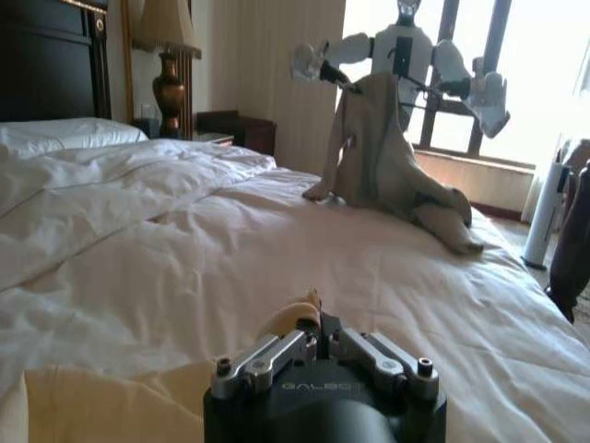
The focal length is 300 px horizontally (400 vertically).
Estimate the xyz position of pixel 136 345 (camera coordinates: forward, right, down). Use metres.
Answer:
(0.478, -0.259, 0.142)

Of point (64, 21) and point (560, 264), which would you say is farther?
point (64, 21)

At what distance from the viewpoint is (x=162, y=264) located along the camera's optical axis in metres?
0.637

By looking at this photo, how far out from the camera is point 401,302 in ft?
2.011

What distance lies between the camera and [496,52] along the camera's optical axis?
12.152 feet

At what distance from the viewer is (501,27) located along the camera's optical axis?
11.992 ft

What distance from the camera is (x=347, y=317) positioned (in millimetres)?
558

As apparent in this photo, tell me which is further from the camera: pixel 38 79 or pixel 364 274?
pixel 38 79

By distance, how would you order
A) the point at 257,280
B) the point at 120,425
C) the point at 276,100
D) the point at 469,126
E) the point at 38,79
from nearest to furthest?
the point at 120,425 < the point at 257,280 < the point at 38,79 < the point at 276,100 < the point at 469,126

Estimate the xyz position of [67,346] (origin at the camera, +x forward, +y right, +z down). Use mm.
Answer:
(444, -345, 134)

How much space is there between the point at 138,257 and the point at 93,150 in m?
0.634

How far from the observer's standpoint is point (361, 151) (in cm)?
122.6

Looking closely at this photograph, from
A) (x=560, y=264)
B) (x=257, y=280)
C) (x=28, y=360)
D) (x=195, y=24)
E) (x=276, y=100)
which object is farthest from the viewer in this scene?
(x=276, y=100)

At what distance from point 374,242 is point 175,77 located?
5.841 feet

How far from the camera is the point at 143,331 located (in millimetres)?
503

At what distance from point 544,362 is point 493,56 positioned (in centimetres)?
418.6

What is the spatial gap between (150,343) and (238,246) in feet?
1.006

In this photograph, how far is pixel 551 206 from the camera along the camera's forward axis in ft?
8.552

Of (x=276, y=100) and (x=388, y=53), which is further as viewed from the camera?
(x=276, y=100)

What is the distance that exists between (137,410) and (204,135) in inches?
83.88

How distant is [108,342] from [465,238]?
924mm

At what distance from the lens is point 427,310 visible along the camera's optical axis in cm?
59.9

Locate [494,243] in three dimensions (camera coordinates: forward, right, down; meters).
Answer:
(0.958, 0.631, 0.038)
